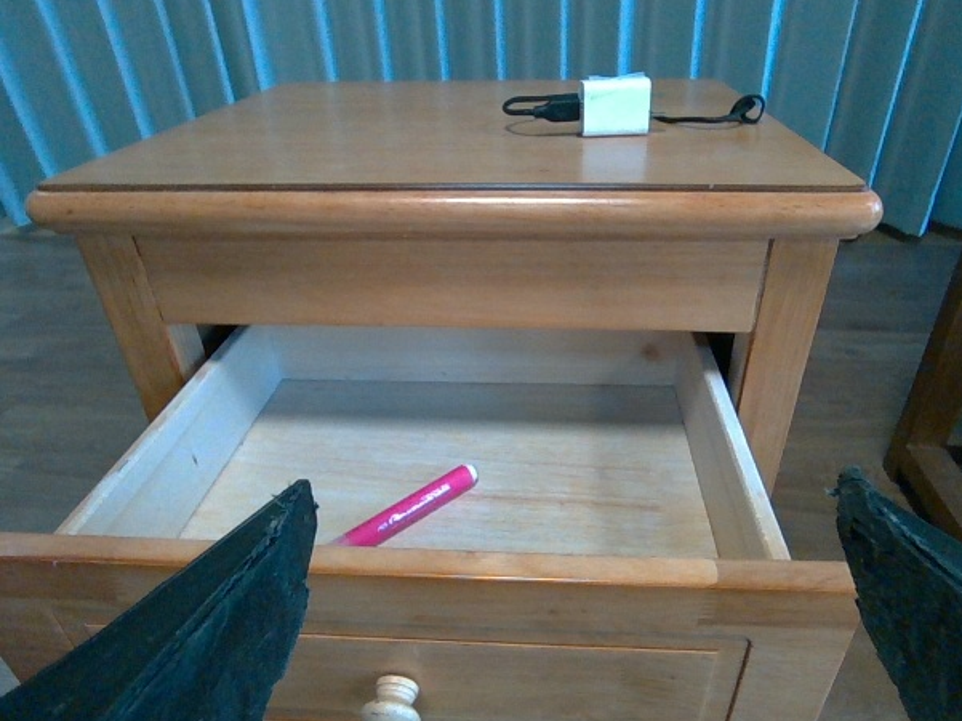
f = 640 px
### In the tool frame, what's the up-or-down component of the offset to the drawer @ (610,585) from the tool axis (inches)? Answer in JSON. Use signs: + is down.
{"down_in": 4.9}

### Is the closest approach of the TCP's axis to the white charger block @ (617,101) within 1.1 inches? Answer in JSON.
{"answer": false}

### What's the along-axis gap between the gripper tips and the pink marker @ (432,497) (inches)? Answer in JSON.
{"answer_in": 9.3}

